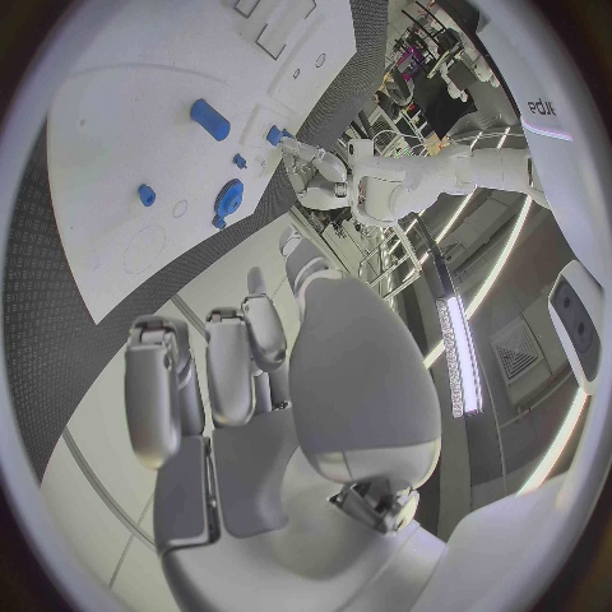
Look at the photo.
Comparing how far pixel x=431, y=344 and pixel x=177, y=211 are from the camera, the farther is pixel x=431, y=344.
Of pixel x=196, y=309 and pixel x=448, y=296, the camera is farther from pixel x=196, y=309.
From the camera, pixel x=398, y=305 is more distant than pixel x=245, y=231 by 233.6 centimetres.
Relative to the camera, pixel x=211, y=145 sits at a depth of 15.5 centimetres.
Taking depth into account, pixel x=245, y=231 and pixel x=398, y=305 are 304.7 centimetres apart.
